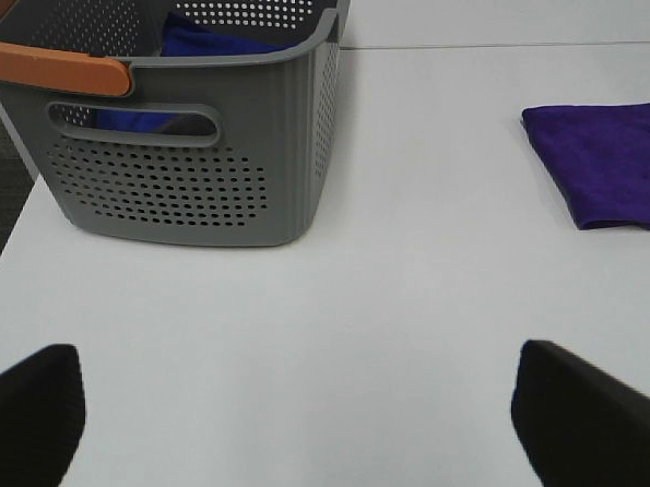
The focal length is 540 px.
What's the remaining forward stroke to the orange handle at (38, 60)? 24.0 cm
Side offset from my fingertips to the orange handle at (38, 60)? left: 15.1 cm
